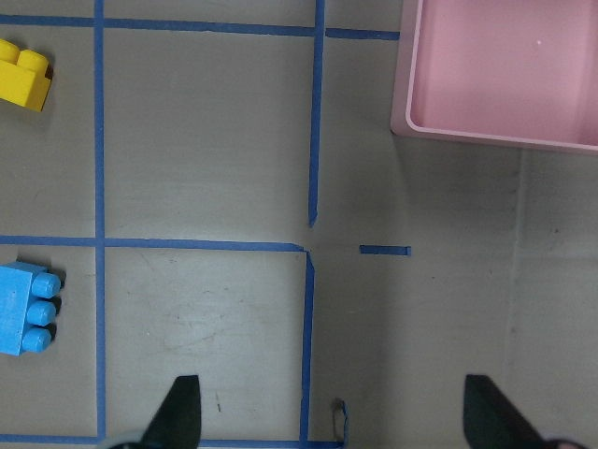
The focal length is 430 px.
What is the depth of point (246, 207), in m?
0.493
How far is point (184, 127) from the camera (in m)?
0.483
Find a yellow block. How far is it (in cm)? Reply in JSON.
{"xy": [23, 81], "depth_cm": 44.3}
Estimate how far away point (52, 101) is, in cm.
47.7
